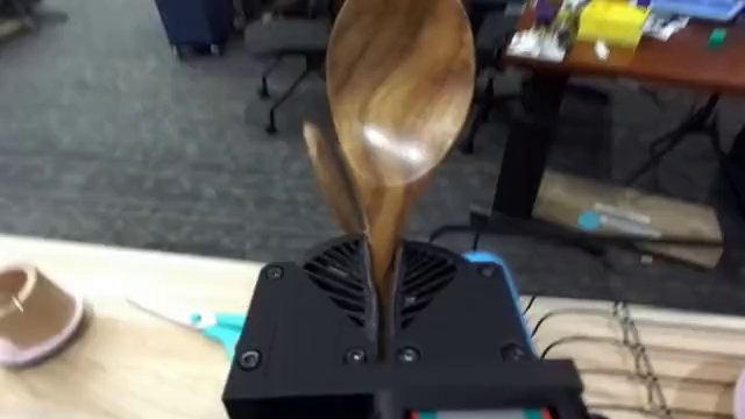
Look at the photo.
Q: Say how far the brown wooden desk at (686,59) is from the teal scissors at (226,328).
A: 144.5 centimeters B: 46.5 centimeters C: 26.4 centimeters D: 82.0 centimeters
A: A: 144.5 centimeters
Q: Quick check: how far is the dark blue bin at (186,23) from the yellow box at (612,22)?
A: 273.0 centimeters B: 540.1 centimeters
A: A: 273.0 centimeters
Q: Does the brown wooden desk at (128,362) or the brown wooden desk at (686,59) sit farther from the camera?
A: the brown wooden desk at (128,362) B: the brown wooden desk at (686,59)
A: B: the brown wooden desk at (686,59)
